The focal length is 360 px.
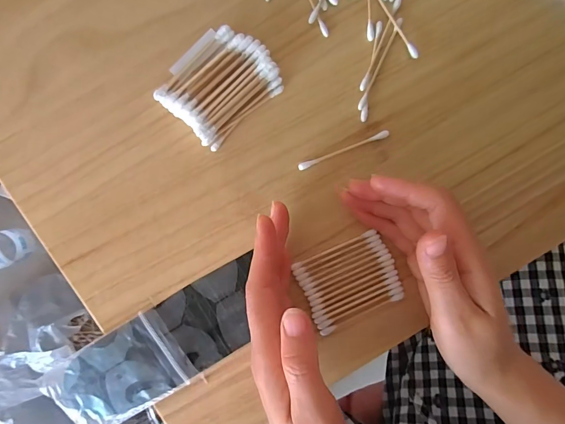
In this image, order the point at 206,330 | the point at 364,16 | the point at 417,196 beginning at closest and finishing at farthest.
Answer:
the point at 417,196 < the point at 364,16 < the point at 206,330

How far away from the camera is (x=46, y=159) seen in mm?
259

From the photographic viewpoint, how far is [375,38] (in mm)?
255

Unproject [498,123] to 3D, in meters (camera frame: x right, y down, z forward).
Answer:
(0.168, -0.069, 0.276)

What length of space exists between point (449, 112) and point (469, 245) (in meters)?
0.12

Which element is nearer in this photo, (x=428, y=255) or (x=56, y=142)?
(x=428, y=255)

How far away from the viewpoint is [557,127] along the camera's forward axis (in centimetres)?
28.0

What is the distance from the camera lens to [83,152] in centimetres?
26.0

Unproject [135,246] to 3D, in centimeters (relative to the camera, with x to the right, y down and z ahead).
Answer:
(-10.9, 2.5, 26.9)

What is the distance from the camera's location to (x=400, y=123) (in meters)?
0.27

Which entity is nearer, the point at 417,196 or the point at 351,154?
the point at 417,196

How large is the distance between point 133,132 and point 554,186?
1.071ft

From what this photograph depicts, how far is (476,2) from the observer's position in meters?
0.26

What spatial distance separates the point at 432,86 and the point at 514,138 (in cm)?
7.9

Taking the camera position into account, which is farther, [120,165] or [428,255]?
[120,165]

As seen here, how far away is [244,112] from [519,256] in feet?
0.79

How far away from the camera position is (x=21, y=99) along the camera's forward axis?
0.25 m

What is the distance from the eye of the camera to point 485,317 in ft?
0.65

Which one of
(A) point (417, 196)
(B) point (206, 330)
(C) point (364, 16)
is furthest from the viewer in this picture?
(B) point (206, 330)

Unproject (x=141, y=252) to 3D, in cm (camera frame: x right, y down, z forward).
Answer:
(-10.5, 3.0, 26.9)

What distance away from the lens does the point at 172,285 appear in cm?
27.3

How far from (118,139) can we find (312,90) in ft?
0.48

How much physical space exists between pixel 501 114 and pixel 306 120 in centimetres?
15.4
